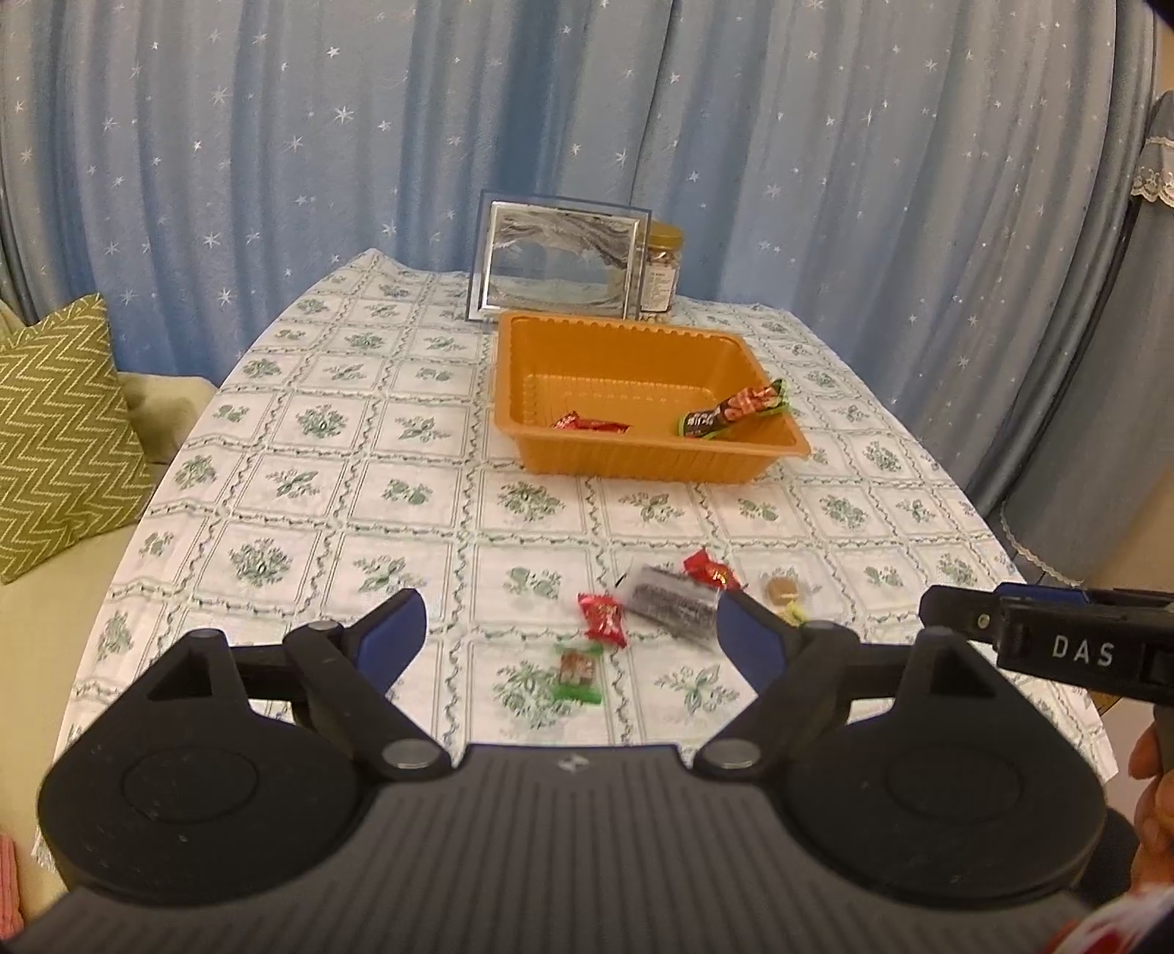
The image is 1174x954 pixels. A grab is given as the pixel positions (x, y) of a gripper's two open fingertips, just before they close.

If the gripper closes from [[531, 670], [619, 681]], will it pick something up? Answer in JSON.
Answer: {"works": true}

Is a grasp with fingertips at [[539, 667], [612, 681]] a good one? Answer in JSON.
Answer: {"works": true}

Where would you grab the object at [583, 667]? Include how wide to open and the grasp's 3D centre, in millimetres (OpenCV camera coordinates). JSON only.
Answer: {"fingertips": [[541, 673], [609, 678]], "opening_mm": 42, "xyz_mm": [2, 129, 316]}

